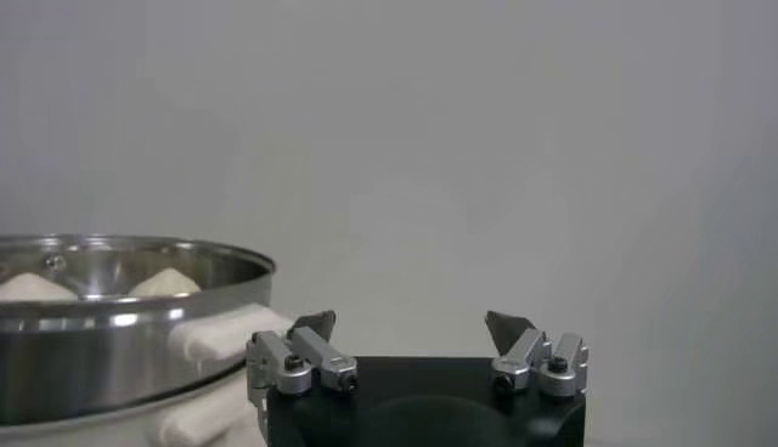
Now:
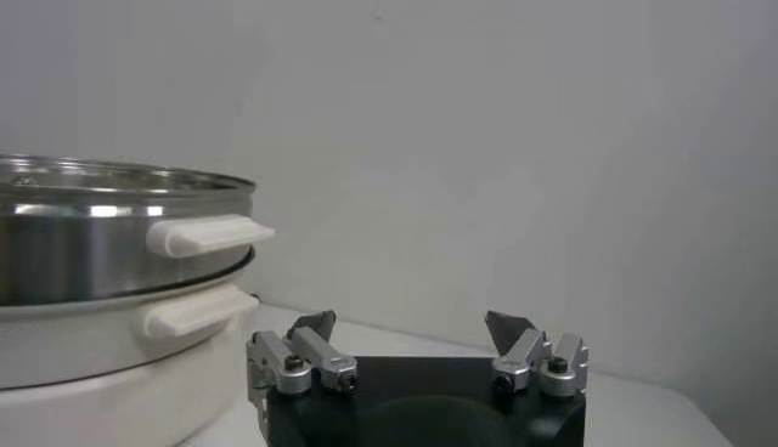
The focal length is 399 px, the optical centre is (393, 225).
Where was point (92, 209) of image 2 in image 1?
[114, 319]
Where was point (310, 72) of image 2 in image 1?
[330, 137]
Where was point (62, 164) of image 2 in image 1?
[90, 240]
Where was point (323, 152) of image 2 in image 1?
[343, 215]
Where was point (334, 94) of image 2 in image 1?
[353, 158]
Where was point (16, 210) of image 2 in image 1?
[40, 327]
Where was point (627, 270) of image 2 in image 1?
[661, 340]
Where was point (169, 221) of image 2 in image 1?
[189, 323]
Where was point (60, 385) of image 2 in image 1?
out of view
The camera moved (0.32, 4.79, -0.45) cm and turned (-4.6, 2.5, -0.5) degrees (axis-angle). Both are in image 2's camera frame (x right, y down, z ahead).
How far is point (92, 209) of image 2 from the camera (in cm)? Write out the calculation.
In image 1: (114, 319)
Lens distortion: small
With the camera's turn undone = (114, 319) rotated by (4.6, -2.5, 0.5) degrees = (91, 286)
Shift in y = 286 − 209 = 77 px
Pixels from centre = 286 − 225 = 61 px
Depth = (focal length × move down − pixels from centre × move ahead) ÷ shift = (399 × 4.79 − 61 × (-0.45)) ÷ 77 = (1911.21 − (-27.45)) ÷ 77 = 1938.66 ÷ 77 = 25.2 cm
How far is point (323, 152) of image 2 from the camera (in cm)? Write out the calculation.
In image 1: (343, 215)
Lens distortion: small
With the camera's turn undone = (343, 215) rotated by (4.6, -2.5, 0.5) degrees = (325, 182)
Shift in y = 182 − 152 = 30 px
Pixels from centre = 182 − 225 = -43 px
Depth = (focal length × move down − pixels from centre × move ahead) ÷ shift = (399 × 4.79 − (-43) × (-0.45)) ÷ 30 = (1911.21 − 19.35) ÷ 30 = 1891.86 ÷ 30 = 63.1 cm
